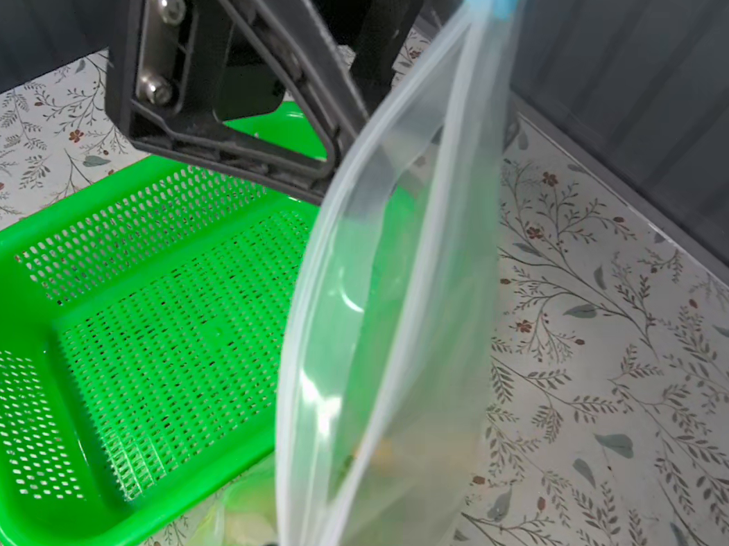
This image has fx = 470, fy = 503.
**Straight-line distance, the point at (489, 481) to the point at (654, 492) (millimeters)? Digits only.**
133

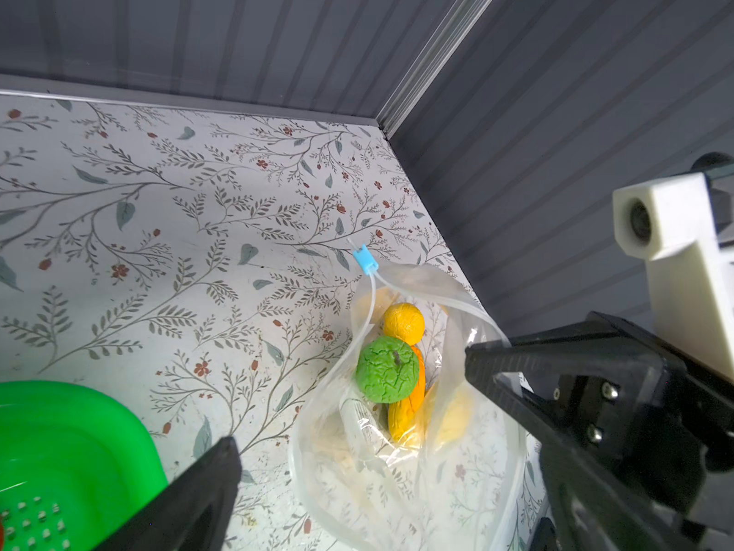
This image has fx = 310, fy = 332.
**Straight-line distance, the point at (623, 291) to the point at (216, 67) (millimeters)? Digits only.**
703

